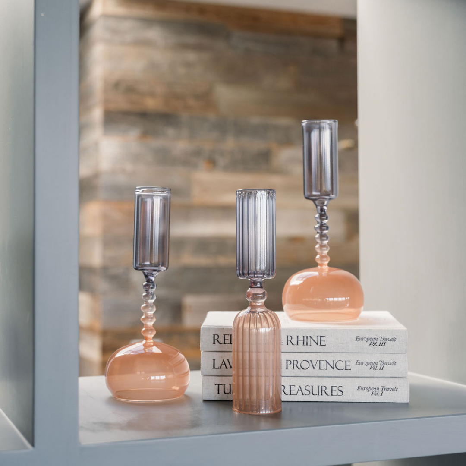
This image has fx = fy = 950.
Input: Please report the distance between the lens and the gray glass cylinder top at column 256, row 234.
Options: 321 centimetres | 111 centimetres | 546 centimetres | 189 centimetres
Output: 111 centimetres
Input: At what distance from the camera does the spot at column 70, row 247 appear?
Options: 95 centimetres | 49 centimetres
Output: 95 centimetres
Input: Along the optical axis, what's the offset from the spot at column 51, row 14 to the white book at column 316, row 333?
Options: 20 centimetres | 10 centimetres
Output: 20 centimetres
